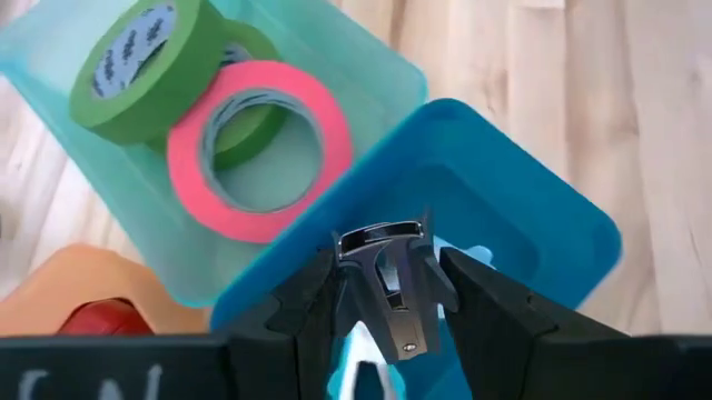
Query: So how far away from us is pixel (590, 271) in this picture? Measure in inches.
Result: 6.9 inches
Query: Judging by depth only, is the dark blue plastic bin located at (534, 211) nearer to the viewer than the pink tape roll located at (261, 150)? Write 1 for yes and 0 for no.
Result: 1
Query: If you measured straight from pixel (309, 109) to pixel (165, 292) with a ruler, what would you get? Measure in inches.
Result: 5.8 inches
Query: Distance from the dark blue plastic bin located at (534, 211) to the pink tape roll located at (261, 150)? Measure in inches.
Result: 7.5 inches
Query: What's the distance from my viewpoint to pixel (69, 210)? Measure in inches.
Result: 11.0 inches
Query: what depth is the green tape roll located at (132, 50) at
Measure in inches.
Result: 9.1 inches
